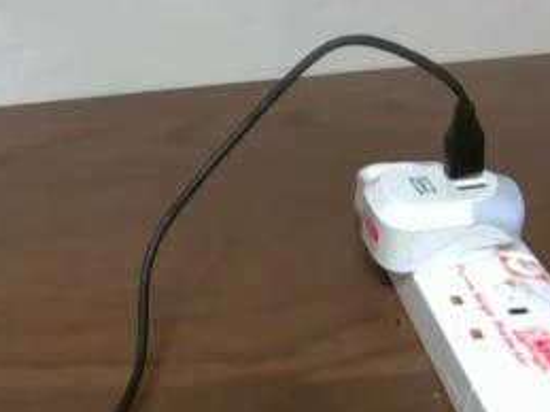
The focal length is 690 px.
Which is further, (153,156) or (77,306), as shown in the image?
(153,156)

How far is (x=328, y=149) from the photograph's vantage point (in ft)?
1.65

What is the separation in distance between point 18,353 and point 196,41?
1.115 ft

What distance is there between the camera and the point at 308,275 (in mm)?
380

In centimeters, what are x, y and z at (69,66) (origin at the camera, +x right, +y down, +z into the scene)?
(-17.6, -11.9, 57.5)

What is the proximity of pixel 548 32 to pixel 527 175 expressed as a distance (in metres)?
0.22

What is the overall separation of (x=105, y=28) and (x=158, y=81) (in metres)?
0.06

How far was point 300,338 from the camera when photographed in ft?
1.11

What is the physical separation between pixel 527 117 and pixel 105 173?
30.6 centimetres

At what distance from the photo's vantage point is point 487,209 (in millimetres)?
335

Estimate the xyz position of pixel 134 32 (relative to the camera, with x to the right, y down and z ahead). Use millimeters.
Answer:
(-117, -143, 571)

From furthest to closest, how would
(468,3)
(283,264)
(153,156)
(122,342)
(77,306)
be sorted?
1. (468,3)
2. (153,156)
3. (283,264)
4. (77,306)
5. (122,342)

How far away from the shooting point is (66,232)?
0.42 meters

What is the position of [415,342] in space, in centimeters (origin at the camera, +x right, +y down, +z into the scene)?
(6.4, 6.5, 33.5)

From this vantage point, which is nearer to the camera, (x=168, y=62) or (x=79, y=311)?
(x=79, y=311)

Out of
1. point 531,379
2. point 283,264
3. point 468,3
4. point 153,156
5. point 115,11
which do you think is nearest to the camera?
point 531,379

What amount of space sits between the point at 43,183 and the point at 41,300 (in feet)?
0.43

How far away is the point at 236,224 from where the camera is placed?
0.42m

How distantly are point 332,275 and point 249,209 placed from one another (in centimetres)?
8.1

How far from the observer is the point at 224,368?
1.046 feet

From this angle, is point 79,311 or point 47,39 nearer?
point 79,311

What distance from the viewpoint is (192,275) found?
1.247 feet

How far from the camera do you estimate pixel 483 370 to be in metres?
0.29
